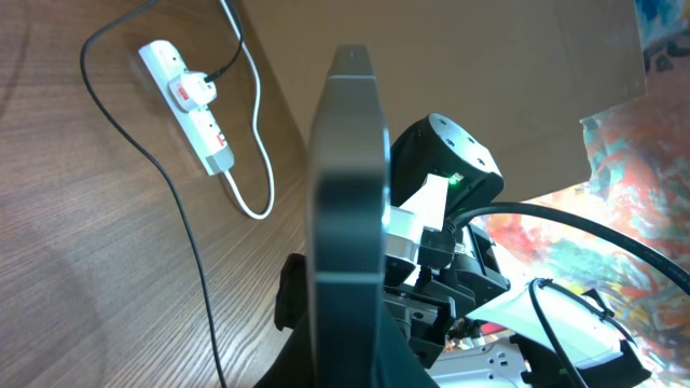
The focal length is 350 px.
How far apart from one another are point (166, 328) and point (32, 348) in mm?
128

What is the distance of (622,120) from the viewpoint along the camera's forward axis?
2065 millimetres

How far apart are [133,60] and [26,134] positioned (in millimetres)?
191

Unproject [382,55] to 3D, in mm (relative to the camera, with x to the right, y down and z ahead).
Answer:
(87, -332, 831)

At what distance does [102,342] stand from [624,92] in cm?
102.3

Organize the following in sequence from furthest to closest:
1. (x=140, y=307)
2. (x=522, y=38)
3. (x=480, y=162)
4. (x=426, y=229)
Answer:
(x=522, y=38), (x=140, y=307), (x=480, y=162), (x=426, y=229)

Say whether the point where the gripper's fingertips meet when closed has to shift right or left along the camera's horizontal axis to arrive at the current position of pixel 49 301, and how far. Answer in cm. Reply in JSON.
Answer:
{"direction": "left", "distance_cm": 25.4}

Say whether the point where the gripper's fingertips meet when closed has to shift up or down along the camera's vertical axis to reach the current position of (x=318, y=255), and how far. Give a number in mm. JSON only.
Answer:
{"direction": "up", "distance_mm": 25}

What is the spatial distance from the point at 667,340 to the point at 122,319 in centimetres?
342.5

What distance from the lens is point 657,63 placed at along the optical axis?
193.6 centimetres

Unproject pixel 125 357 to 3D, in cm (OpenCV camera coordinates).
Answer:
(-21.7, 16.0, 34.1)

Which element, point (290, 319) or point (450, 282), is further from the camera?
point (450, 282)

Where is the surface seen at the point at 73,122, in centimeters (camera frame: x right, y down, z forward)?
(-28.7, -7.6, 36.4)

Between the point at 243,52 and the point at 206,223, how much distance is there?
44.6 cm

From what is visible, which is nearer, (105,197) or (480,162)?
(480,162)

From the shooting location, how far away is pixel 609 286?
243.0cm

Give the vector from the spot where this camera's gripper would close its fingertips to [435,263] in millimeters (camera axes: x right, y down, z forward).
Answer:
(41, -3, 63)

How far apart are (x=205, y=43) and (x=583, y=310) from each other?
27.46 inches

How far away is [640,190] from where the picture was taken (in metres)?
2.168

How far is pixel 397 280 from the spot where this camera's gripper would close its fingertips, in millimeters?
84

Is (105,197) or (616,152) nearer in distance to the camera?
(105,197)

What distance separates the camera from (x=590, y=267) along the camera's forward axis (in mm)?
2413

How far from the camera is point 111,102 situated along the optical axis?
1.362 ft

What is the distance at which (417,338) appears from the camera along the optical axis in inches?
8.24

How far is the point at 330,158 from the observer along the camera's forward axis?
2.02 inches

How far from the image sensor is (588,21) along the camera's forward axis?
72.6cm

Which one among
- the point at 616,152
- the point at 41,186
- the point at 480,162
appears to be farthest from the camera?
the point at 616,152
